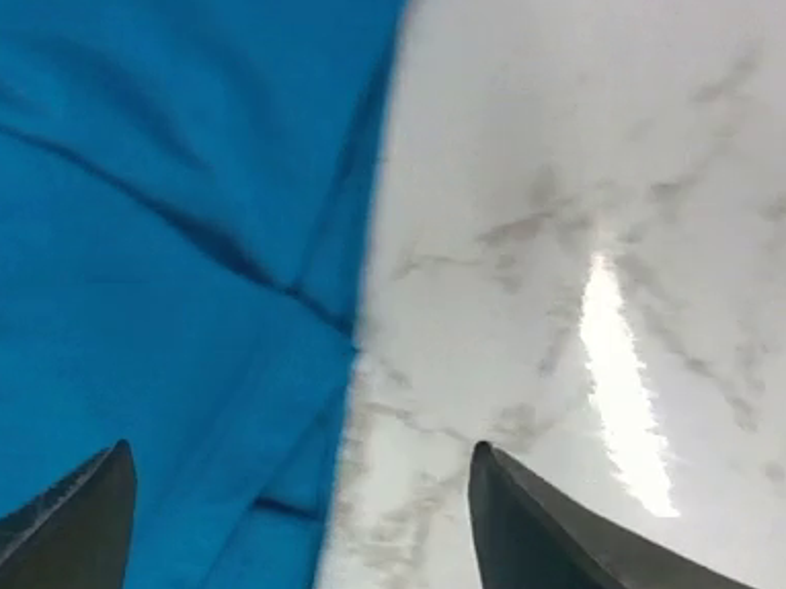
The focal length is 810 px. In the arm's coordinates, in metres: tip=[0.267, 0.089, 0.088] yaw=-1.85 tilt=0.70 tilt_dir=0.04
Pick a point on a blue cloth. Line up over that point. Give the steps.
Blue cloth: pixel (42, 239)
Where the gripper would land: (373, 374)
Offset right in the picture ≈ -0.093 m
Offset up in the picture ≈ 0.037 m
Picture right, in the arm's axes = (cos(yaw), sin(yaw)) = (cos(-1.85), sin(-1.85)) = (-0.276, -0.961)
Picture up, in the arm's axes = (-sin(yaw), cos(yaw)) = (0.961, -0.276)
Move = offset right × picture right + offset up × picture up = -0.093 × (-0.276, -0.961) + 0.037 × (0.961, -0.276) = (0.061, 0.079) m
New position = tip + move = (0.267, 0.089) + (0.061, 0.079) = (0.328, 0.168) m
Distance to move = √(0.061² + 0.079²) = 0.100 m
Already lined up (within 0.02 m)? 0.100 ≥ 0.02, so no
